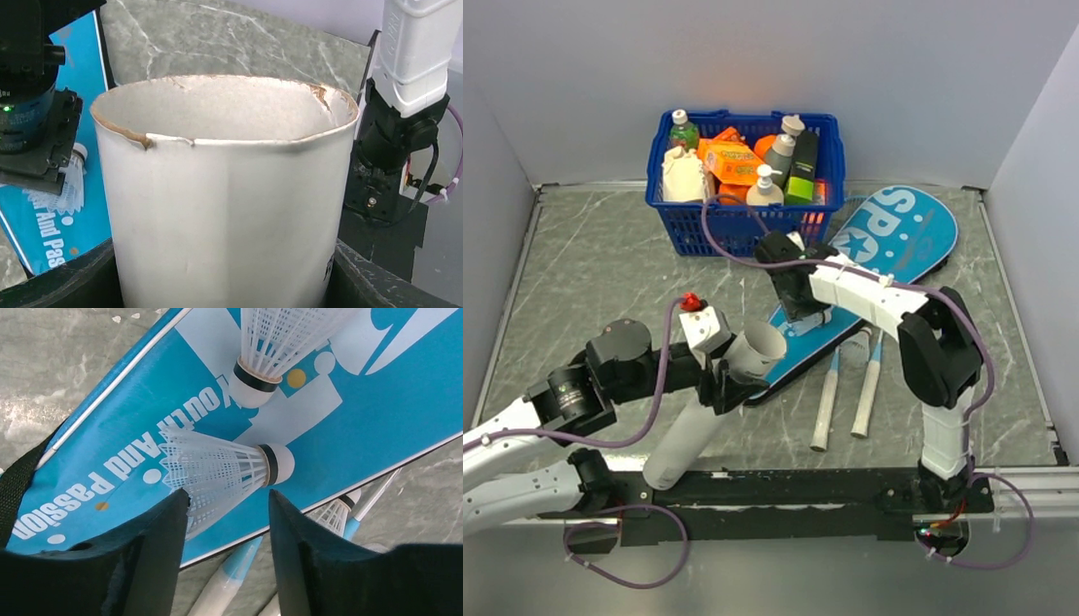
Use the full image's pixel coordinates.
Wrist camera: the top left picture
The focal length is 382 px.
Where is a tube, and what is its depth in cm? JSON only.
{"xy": [229, 246], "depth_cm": 8.2}
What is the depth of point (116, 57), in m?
0.581
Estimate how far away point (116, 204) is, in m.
0.090
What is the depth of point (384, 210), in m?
0.486
